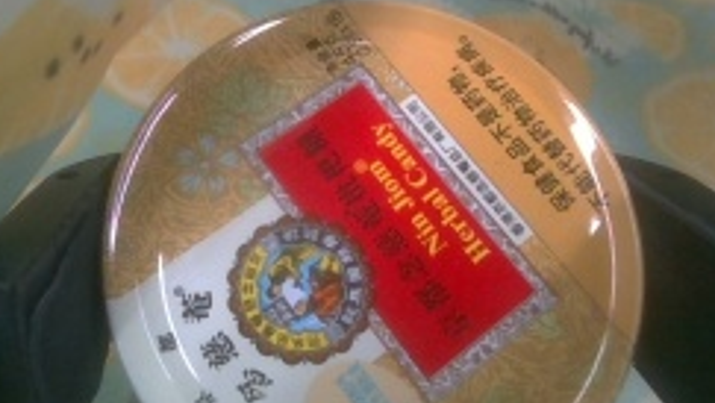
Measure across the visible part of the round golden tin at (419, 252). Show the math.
Physical span ≈ 6.0 cm
Opposite edges: (107, 252), (639, 252)
Apparent span = 639 − 107 = 532 px
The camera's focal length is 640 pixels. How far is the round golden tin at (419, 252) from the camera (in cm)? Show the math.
Depth = focal length × physical span ÷ apparent span = 640 × 6.0 ÷ 532 = 7.2 cm
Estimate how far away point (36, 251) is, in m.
0.065
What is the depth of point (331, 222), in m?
0.073
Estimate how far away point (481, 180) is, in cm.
7.4
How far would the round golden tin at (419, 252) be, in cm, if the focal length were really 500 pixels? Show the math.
Depth = focal length × physical span ÷ apparent span = 500 × 6.0 ÷ 532 = 5.6 cm
